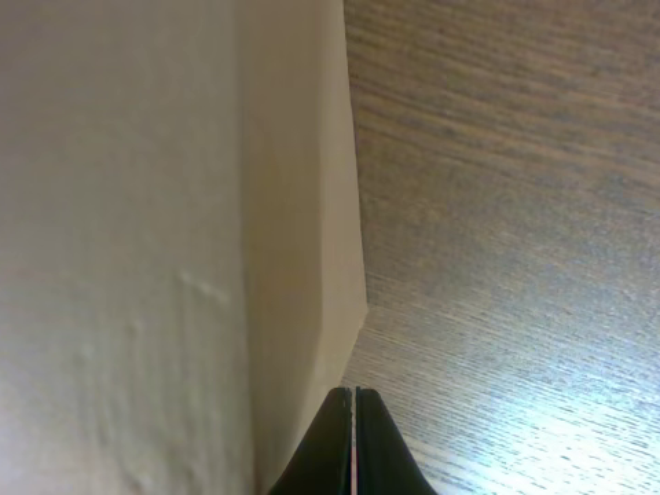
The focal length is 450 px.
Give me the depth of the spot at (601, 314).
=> 17.9 cm
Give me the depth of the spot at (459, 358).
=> 19.9 cm
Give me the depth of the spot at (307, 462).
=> 6.4 cm
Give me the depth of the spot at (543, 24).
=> 15.7 cm
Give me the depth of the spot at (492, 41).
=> 16.3 cm
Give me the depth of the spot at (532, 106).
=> 16.5 cm
